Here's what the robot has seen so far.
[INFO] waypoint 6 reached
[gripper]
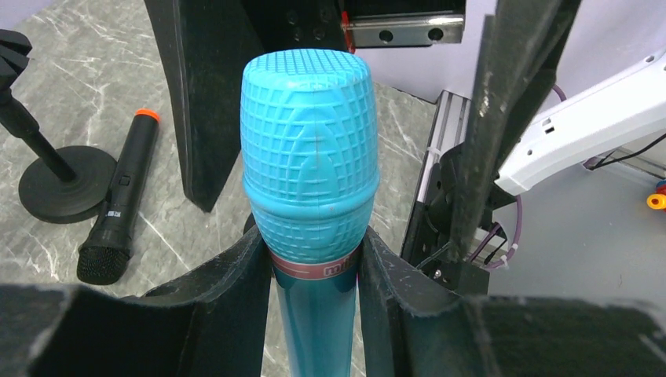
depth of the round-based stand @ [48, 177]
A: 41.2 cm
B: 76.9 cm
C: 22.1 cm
A: 41.2 cm
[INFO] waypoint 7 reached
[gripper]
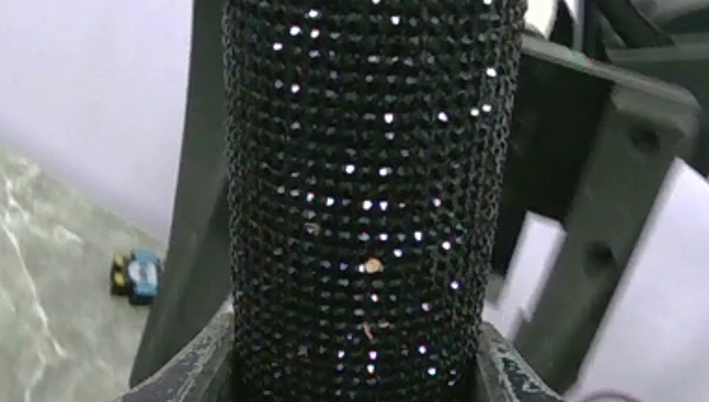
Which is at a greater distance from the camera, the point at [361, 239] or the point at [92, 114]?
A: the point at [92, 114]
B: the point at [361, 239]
A: the point at [92, 114]
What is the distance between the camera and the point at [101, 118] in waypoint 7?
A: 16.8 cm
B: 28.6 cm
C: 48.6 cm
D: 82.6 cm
D: 82.6 cm
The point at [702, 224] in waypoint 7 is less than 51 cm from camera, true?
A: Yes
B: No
B: No
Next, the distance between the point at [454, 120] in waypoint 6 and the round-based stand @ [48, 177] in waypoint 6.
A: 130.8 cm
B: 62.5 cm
B: 62.5 cm
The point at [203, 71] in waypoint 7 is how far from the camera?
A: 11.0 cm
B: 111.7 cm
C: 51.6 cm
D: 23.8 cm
D: 23.8 cm
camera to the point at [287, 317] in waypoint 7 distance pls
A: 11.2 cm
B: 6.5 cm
A: 11.2 cm
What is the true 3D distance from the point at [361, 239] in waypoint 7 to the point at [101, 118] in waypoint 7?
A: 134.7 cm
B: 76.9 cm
B: 76.9 cm
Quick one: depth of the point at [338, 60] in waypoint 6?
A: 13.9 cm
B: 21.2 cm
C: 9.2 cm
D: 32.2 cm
C: 9.2 cm
